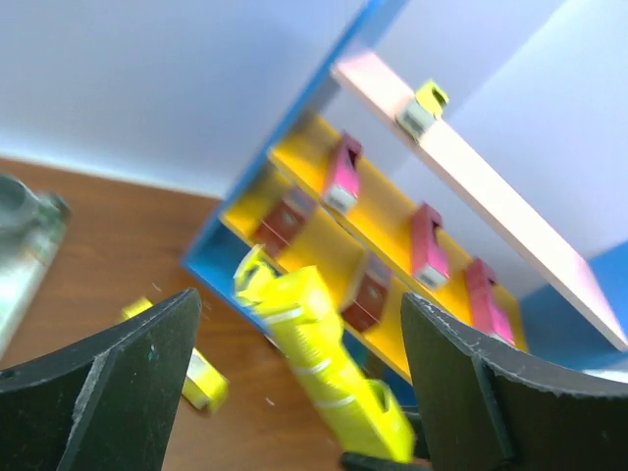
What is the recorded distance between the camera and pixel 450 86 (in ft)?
2.71

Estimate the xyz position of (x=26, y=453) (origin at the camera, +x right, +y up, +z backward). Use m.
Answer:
(-0.047, -0.035, -0.061)

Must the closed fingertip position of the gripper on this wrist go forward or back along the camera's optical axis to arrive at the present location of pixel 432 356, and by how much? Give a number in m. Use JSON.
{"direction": "back", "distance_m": 0.038}

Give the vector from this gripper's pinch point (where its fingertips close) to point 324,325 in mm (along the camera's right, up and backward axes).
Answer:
(10, -26, -73)

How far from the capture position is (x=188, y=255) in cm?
61.5

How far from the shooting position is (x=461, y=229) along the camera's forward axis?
2.858 feet

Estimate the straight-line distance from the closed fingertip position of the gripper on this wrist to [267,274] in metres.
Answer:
0.08

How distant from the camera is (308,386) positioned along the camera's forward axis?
228 millimetres

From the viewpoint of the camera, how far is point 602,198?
0.73 m

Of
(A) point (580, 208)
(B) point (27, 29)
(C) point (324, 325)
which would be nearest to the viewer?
(C) point (324, 325)

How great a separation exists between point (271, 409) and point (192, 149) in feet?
1.54

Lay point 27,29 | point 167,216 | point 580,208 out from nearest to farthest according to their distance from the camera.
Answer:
1. point 27,29
2. point 167,216
3. point 580,208

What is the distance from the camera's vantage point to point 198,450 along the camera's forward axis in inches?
18.84

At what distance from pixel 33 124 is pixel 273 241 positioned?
1.322 feet

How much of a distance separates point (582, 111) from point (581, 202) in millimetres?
176

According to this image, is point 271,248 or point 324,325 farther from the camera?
point 271,248

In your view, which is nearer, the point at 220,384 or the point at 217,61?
the point at 220,384

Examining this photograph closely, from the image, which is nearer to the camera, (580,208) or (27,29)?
(27,29)

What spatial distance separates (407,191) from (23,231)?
2.593ft

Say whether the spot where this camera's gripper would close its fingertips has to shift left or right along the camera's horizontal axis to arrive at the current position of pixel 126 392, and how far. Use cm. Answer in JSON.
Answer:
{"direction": "left", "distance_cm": 3.8}

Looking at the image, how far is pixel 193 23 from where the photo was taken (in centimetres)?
53.0

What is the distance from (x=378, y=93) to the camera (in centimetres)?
43.6

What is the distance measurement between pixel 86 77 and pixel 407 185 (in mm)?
715

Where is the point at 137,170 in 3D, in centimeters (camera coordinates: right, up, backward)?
(-33.0, 12.4, -68.7)

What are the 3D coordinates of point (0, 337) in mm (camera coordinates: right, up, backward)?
(-352, -108, -416)

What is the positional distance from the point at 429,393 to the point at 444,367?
1.9 cm

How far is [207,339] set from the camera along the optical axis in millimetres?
581
